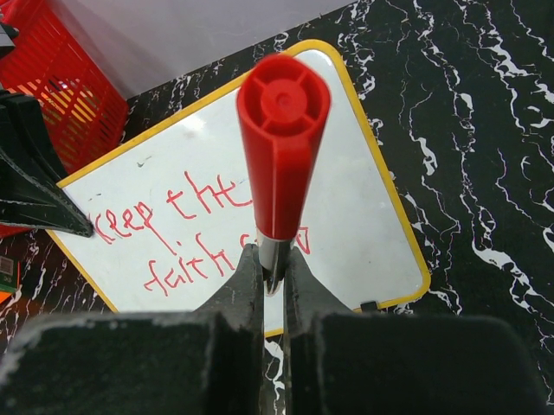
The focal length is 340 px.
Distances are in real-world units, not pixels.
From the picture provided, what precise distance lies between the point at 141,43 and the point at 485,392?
2.371 feet

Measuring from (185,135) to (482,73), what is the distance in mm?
351

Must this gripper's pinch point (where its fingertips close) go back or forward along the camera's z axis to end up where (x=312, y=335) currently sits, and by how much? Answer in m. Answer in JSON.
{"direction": "back", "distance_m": 0.108}

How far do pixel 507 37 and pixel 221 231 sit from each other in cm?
40.7

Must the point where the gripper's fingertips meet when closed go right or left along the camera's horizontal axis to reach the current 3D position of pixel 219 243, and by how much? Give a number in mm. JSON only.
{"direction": "left", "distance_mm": 49}

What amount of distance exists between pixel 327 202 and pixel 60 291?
0.47 metres

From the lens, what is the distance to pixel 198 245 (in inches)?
11.30

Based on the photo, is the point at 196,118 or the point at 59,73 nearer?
the point at 196,118

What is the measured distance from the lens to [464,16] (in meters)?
0.44

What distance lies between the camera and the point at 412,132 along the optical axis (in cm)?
39.0

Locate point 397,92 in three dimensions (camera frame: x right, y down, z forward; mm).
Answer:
(148, -150, 427)

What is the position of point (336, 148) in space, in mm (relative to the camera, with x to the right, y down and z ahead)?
(38, -43, 234)

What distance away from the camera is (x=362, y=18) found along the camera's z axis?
52.9 centimetres

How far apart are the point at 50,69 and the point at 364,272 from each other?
21.96 inches

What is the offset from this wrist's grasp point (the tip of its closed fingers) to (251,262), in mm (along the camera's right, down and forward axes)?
(-9, -1, -27)

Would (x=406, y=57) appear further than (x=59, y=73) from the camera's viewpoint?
No

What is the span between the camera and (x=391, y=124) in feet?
1.34

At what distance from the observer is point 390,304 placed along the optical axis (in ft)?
0.90

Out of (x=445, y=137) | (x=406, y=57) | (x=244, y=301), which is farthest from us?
(x=406, y=57)

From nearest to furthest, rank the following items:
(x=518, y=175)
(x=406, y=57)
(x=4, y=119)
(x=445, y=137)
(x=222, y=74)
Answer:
(x=4, y=119) < (x=518, y=175) < (x=445, y=137) < (x=406, y=57) < (x=222, y=74)

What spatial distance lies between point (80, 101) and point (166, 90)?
0.542ft

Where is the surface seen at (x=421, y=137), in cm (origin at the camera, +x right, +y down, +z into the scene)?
(15.9, -8.3, 38.2)

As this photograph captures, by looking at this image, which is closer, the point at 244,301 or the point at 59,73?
the point at 244,301

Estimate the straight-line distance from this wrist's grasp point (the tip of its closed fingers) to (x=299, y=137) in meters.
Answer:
0.11

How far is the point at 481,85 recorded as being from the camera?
1.256ft

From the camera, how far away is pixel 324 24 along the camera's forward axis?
56.1 cm

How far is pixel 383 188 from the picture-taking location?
0.778 ft
